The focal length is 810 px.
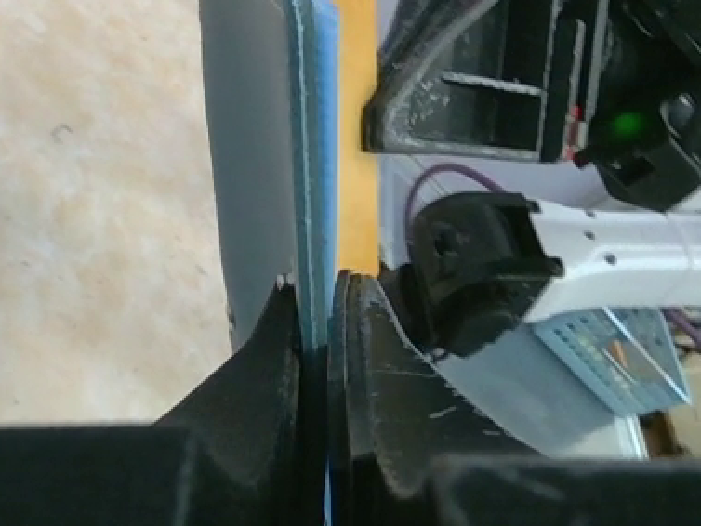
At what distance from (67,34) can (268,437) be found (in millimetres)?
454

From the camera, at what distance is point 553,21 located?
0.265 m

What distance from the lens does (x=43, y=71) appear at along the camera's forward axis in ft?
1.455

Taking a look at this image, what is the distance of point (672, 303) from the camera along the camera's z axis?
0.535 metres

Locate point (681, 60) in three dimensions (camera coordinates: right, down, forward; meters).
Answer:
(0.149, -0.091, 0.357)

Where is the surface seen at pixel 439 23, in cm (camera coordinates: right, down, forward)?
(2.7, -7.2, 23.8)

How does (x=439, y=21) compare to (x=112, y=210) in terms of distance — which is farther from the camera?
(x=112, y=210)

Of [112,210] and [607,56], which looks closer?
[607,56]

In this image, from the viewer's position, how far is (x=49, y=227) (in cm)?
39.7

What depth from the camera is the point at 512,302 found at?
479 mm

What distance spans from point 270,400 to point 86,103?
1.351 ft

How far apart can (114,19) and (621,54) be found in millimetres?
335

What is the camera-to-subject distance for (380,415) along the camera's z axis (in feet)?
0.291

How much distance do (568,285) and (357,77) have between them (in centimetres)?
30.2

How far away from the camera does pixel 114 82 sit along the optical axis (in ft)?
1.615

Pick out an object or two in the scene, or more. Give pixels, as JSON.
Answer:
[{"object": "card holder", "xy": [261, 99]}]

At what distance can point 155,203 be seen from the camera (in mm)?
474

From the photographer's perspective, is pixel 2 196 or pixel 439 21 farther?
pixel 2 196
